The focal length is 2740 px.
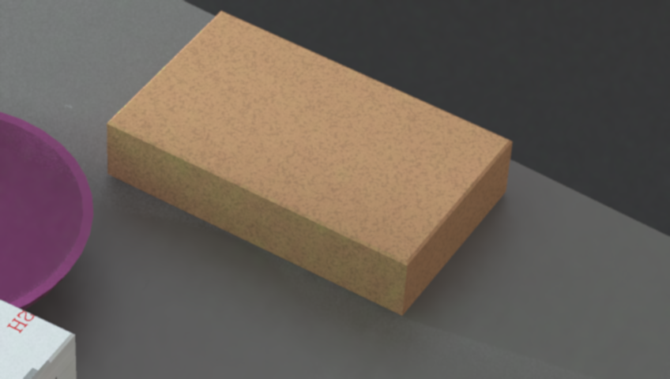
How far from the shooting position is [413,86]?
226.7 cm

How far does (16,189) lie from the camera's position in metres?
0.820

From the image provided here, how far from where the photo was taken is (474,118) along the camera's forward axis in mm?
2243

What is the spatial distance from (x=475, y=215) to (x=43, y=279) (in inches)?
5.21

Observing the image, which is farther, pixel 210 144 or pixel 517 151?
pixel 517 151

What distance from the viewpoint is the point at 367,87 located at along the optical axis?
0.839m

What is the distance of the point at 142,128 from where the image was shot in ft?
2.695

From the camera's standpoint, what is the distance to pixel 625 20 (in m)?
2.339

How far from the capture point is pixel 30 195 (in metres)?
0.818

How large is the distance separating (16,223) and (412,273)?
12.0 cm

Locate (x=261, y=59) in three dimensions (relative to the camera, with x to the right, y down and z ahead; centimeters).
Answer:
(-2.3, -4.0, 84.6)

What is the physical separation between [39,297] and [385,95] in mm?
132

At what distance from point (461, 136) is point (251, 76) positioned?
0.068 metres

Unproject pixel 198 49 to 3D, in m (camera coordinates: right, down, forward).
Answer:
(-0.042, -0.043, 0.848)

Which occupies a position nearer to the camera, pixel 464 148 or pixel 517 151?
pixel 464 148

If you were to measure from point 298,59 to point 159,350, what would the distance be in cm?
11.1

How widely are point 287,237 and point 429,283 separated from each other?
4.5 centimetres

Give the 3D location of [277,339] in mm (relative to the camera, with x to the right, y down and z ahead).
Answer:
(-17, 44, 794)

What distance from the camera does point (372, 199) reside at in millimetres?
805

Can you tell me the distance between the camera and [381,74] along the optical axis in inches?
89.58
